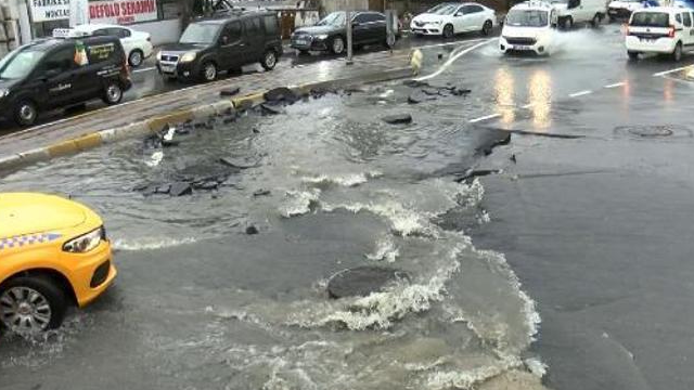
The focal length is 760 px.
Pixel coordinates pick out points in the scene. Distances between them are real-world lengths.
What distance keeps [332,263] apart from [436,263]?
4.02 feet

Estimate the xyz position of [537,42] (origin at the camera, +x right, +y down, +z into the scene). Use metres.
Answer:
(6.73, -5.39, 26.89)

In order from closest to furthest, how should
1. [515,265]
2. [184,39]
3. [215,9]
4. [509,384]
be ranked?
[509,384] → [515,265] → [184,39] → [215,9]

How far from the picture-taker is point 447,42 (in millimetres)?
32625

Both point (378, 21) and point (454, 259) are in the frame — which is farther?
point (378, 21)

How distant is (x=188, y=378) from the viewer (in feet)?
20.7

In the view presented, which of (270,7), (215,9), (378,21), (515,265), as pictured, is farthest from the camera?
(270,7)

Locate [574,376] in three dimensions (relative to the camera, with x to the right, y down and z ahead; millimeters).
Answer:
(1877, 1502, 6261)

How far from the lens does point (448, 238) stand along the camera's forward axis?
9619 millimetres

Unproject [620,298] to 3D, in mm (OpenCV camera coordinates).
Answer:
(2797, 1058, 7752)

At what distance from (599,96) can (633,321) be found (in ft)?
43.2

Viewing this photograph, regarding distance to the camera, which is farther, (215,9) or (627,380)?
(215,9)

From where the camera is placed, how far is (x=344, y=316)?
7421mm

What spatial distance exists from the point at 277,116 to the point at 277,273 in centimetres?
916

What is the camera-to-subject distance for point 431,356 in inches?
261

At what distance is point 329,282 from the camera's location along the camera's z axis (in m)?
8.38

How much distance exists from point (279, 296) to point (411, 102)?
11.4 m

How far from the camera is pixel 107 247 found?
7.59 meters

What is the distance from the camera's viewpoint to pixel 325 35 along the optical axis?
91.2ft

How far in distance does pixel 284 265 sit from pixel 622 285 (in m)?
3.76

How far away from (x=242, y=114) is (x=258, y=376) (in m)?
11.8

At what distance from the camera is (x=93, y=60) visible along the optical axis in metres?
18.5

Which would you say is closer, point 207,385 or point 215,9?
point 207,385
